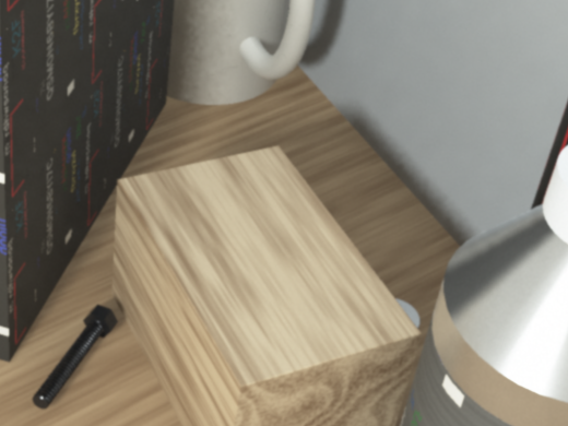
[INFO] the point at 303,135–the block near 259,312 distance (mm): 170
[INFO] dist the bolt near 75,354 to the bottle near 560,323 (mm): 175
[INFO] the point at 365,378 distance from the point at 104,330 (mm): 99
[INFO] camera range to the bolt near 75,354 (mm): 395
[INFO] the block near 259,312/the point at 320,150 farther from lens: point at 320,150
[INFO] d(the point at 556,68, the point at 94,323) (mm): 175
